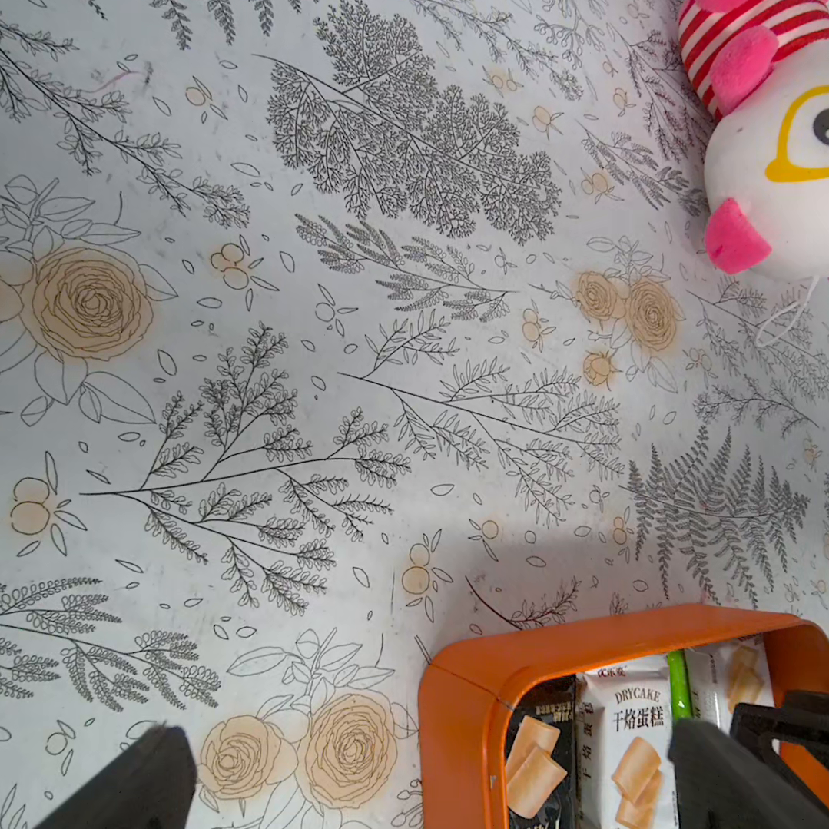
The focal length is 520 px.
**Give the lateral move that would center the gripper on the white packet at (727, 668). Give it in inches.**
Approximately 5.6 inches to the right.

**How far does the hand need to go straight ahead to be even with the white packet at (727, 668), in inches?**
Around 4.3 inches to go.

